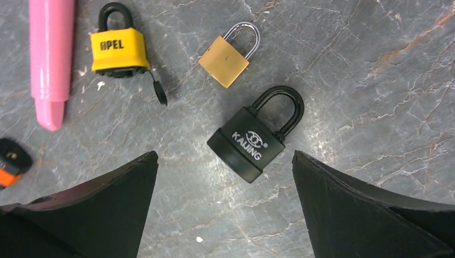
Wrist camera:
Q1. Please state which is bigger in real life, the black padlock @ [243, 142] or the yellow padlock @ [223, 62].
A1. The black padlock

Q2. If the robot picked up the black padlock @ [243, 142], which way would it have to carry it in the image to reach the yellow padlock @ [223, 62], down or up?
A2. Up

